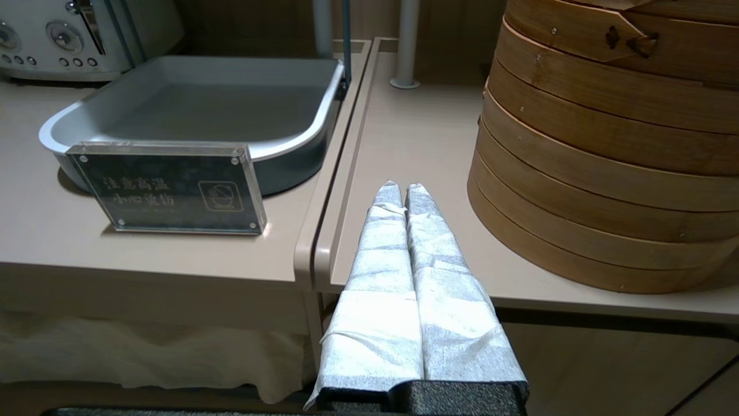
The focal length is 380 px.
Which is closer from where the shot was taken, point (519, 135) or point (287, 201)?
point (519, 135)

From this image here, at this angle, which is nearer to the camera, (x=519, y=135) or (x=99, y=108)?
(x=519, y=135)

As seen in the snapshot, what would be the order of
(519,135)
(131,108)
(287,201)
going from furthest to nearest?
(131,108) → (287,201) → (519,135)

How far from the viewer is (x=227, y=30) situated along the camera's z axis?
93.6 cm

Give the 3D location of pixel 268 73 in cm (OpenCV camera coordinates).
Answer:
(-20.2, -27.7, 74.4)

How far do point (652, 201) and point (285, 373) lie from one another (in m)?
0.45

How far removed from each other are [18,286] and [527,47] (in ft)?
1.90

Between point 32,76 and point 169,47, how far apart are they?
0.27 metres

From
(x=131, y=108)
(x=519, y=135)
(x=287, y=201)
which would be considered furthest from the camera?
(x=131, y=108)

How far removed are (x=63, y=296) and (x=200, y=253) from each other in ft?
0.61

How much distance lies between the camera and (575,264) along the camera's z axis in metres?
0.35

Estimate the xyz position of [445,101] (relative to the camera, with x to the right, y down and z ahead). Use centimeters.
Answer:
(12.5, -18.6, 62.7)

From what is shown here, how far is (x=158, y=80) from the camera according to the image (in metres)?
0.73

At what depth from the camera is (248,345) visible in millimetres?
469

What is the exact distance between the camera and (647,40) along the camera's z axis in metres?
0.23

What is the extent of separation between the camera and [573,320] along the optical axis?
364 millimetres

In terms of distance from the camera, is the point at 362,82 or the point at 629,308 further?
the point at 362,82

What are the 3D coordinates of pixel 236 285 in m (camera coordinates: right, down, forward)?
(-0.135, 0.073, 0.380)

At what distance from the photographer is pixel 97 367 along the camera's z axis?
1.734 feet

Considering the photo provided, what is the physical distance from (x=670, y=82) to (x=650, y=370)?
323mm

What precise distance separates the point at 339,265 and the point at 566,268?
216mm

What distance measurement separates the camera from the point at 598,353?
1.278ft

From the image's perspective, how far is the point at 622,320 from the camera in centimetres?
36.4
